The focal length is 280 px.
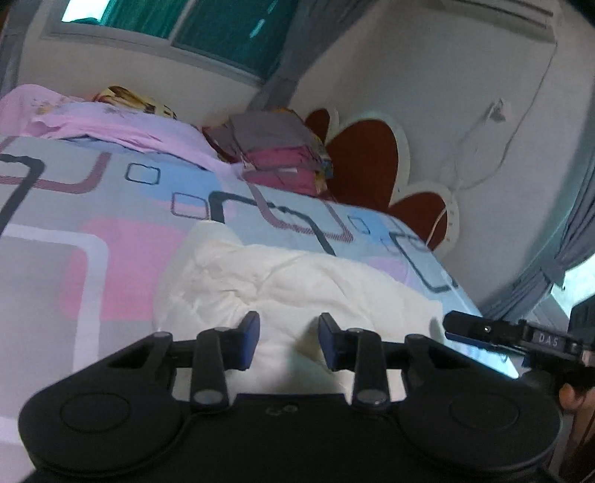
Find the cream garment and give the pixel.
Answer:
(298, 286)

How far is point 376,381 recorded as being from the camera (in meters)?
0.067

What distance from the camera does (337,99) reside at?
1.815 meters

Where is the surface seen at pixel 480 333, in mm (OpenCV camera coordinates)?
(148, 63, 173)

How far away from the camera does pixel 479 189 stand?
104.9 centimetres

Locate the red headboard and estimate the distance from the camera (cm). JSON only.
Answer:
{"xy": [364, 164], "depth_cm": 149.6}

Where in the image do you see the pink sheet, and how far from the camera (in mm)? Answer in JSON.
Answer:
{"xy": [112, 126], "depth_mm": 532}

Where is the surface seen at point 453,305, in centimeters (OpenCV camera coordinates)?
(47.1, 15.1, 69.7)

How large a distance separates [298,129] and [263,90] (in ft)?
1.620

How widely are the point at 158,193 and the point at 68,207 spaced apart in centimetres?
16.4

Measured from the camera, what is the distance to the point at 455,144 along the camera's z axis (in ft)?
3.752

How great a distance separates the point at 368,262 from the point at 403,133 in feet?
3.447

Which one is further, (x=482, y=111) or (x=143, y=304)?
(x=482, y=111)

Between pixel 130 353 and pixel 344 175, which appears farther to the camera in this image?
pixel 344 175

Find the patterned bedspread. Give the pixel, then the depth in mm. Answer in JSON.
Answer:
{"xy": [93, 238], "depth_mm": 288}

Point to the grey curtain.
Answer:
(580,230)

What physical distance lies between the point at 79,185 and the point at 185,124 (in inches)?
22.12

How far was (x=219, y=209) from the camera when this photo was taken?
483 millimetres

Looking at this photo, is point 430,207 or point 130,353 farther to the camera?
point 430,207

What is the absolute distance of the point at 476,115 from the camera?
1.041 metres

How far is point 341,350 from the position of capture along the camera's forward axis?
107 millimetres

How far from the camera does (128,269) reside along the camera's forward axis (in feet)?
0.952
